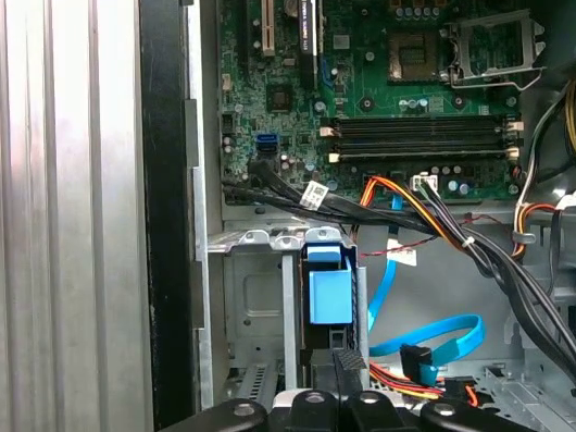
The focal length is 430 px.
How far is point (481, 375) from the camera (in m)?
0.361
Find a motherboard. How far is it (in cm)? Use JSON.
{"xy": [377, 54], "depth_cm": 35.1}
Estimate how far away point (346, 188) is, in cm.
35.1
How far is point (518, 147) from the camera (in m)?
0.337
